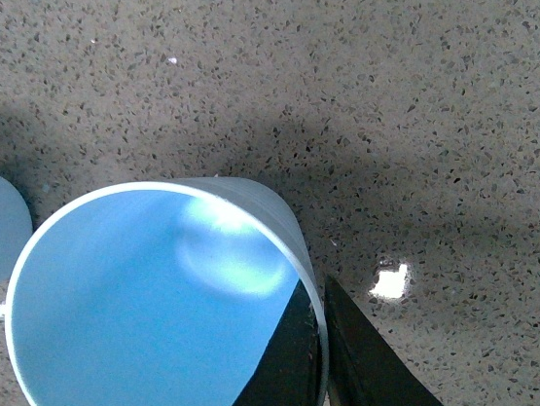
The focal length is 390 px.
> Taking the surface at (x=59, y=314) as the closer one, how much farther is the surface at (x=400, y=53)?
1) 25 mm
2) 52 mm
2
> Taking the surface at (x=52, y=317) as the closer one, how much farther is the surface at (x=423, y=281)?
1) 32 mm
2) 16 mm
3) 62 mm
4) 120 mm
3
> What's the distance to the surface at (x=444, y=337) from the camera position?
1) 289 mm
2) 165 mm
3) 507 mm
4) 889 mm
2
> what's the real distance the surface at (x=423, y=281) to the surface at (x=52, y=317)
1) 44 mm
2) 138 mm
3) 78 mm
2
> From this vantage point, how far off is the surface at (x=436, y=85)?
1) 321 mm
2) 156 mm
2
